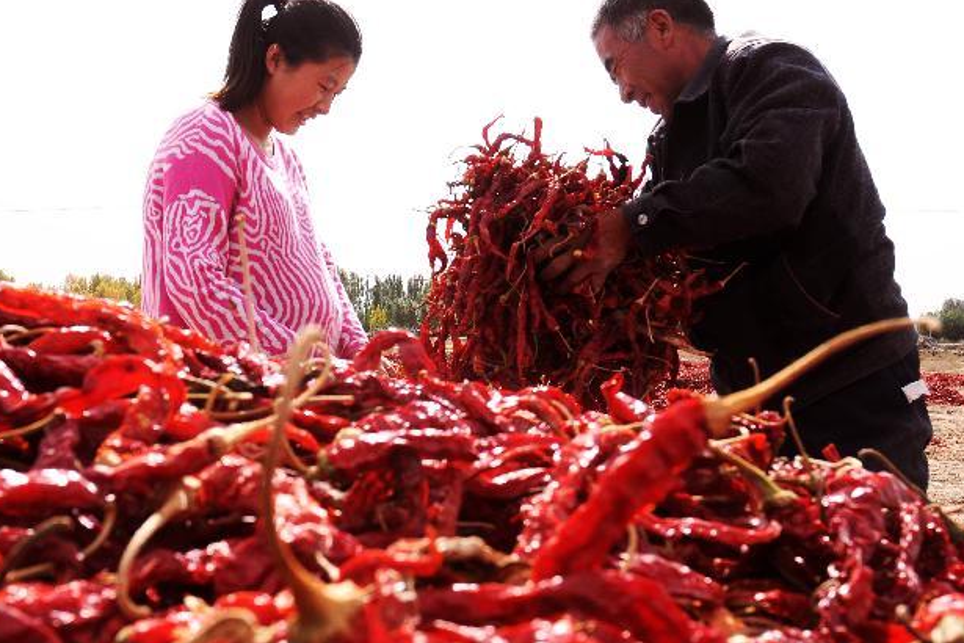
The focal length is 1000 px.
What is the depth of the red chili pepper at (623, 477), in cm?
139.0
